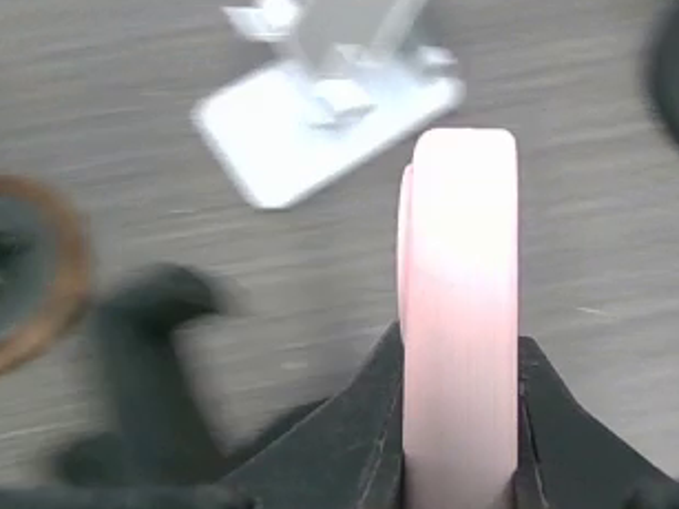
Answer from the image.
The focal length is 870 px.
depth of point x=478, y=136 - 3.8 inches.
depth of point x=220, y=131 - 16.3 inches.
depth of point x=290, y=129 - 16.1 inches.
depth of point x=361, y=492 - 3.2 inches.
depth of point x=430, y=313 - 3.6 inches.
